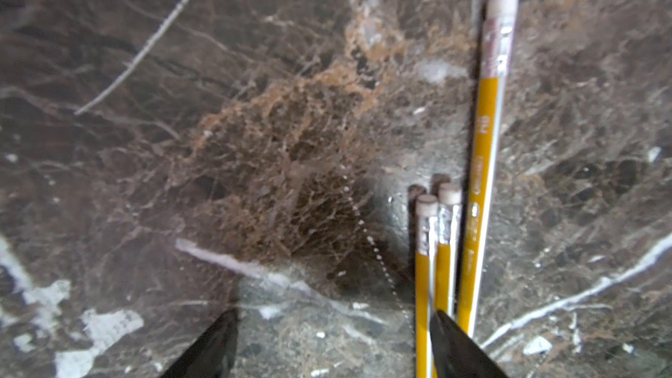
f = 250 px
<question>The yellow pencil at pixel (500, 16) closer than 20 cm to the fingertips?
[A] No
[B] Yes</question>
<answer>B</answer>
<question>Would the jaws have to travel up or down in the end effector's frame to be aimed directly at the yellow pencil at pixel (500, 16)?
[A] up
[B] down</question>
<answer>A</answer>
